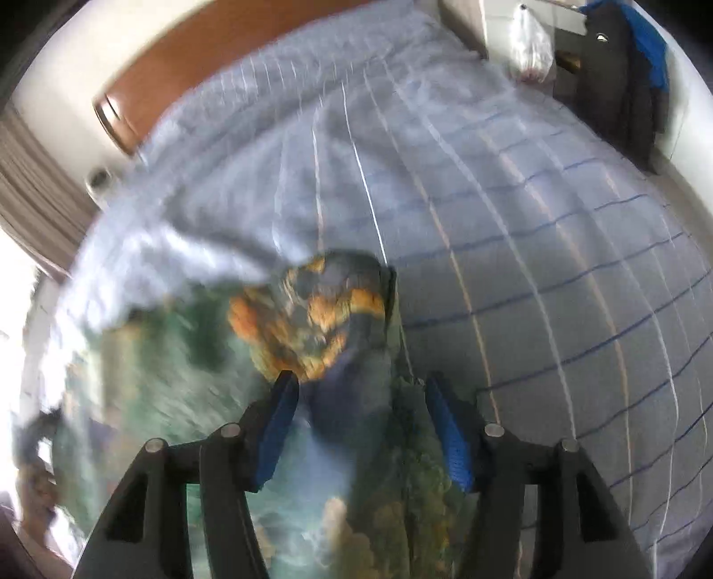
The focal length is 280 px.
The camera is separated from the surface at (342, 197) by 27.5 cm.
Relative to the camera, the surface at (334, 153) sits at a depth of 32.2 cm.
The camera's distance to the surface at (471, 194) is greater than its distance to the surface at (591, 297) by 7.4 cm.
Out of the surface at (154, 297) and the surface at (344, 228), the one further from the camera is the surface at (154, 297).
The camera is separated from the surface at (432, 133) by 29.1 cm.
